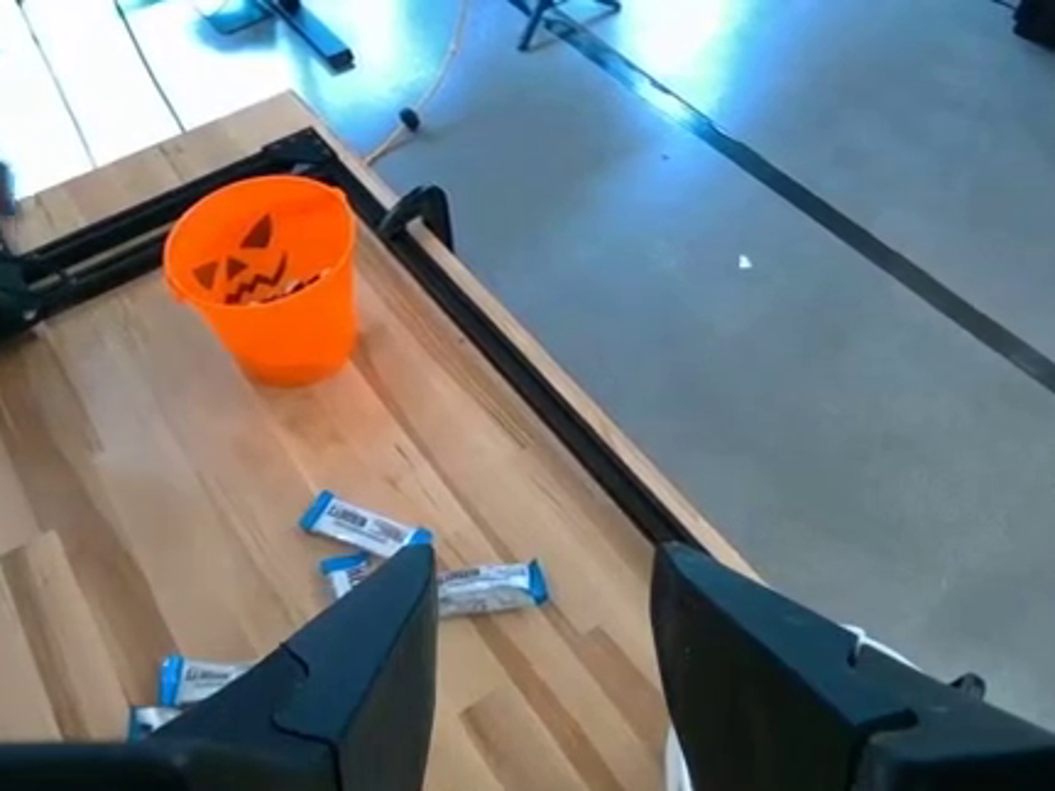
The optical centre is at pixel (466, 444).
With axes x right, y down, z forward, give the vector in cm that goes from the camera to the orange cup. (-19.1, -17.0, 68.5)
